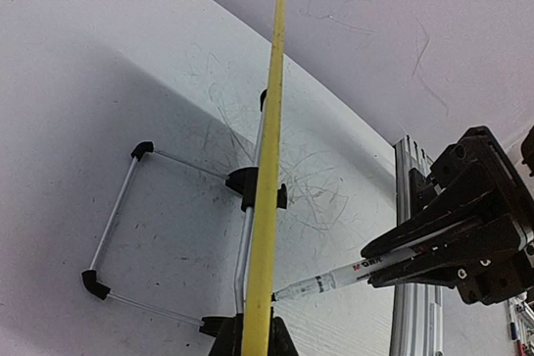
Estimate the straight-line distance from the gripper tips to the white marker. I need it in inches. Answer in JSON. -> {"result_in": 2.6}
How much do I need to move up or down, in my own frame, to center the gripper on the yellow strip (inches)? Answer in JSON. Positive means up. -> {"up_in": 1.0}
